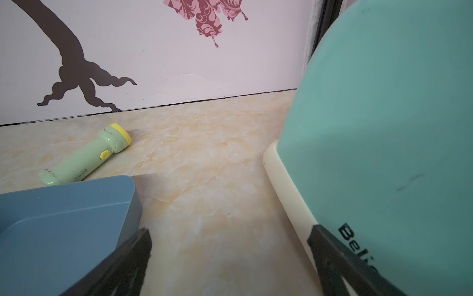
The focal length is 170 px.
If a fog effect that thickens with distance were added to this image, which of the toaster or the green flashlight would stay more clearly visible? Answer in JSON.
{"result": "the toaster"}

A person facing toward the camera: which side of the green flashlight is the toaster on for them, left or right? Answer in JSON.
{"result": "left"}

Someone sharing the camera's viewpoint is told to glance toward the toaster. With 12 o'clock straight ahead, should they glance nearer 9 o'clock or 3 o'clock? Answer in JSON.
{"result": "3 o'clock"}

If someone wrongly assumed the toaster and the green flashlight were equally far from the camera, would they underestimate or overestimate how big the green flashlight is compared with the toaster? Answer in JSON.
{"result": "underestimate"}

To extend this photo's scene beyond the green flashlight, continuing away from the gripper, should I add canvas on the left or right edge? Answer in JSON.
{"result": "left"}

